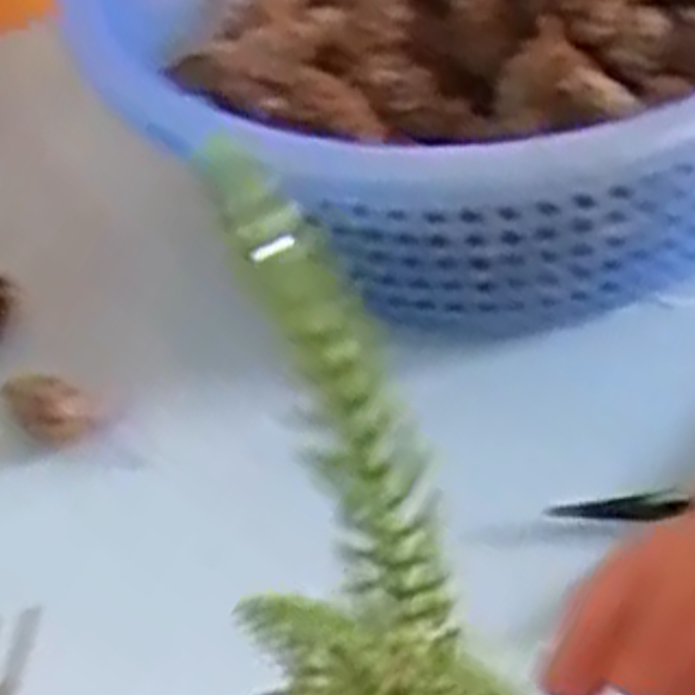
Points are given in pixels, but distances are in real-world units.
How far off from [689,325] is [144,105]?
18.7 centimetres

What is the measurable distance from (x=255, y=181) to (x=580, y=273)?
10.3 cm

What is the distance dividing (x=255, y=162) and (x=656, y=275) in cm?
13.4

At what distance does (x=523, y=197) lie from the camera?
41.6 centimetres

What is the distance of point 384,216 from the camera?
0.43 m

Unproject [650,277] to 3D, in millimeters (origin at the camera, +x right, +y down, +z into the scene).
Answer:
(97, -22, 470)

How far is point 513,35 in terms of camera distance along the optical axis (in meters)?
0.48

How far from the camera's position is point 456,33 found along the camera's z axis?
1.612 ft

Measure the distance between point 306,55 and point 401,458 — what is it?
0.37 meters

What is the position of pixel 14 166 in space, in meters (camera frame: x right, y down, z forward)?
(-0.135, -0.073, 0.616)

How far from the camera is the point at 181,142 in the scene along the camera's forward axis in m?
0.43

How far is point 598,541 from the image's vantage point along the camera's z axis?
0.42 m

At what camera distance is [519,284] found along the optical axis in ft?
1.49

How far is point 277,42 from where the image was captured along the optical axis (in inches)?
19.30

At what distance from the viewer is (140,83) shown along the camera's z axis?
44.1cm

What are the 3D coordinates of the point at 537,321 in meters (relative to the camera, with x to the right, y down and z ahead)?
(0.061, -0.008, 0.471)

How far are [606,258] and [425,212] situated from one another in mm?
63
